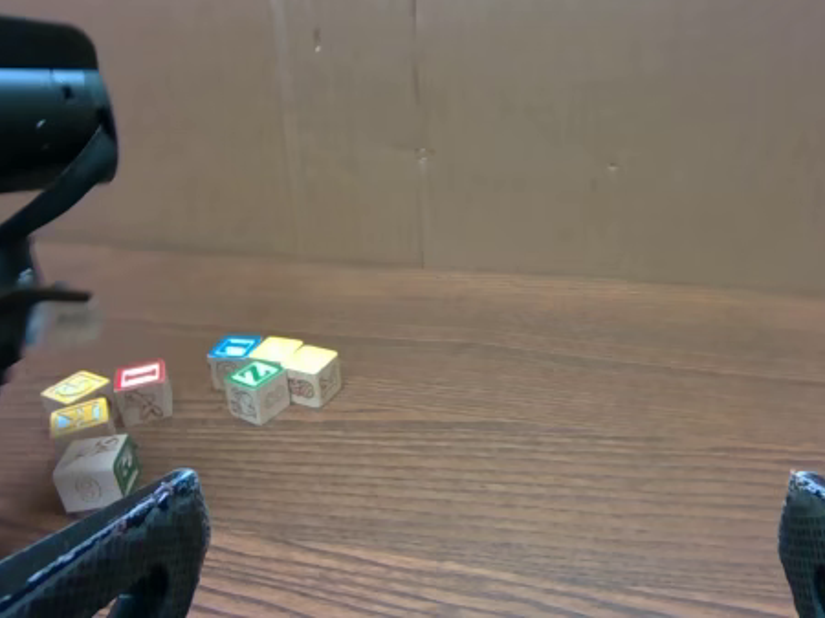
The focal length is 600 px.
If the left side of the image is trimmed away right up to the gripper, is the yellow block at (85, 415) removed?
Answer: Yes.
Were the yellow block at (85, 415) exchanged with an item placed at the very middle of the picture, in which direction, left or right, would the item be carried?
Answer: Left.
